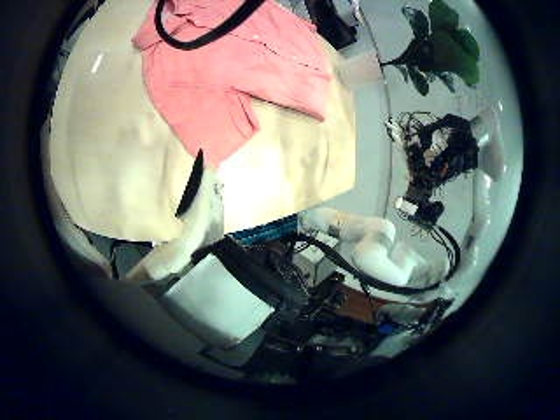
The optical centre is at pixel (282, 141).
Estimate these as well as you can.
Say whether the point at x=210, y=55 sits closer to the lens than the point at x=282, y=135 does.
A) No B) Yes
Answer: B) Yes
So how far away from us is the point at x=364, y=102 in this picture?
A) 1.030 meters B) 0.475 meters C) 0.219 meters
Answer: A) 1.030 meters
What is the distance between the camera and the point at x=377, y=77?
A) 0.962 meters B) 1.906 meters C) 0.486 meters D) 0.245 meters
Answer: C) 0.486 meters
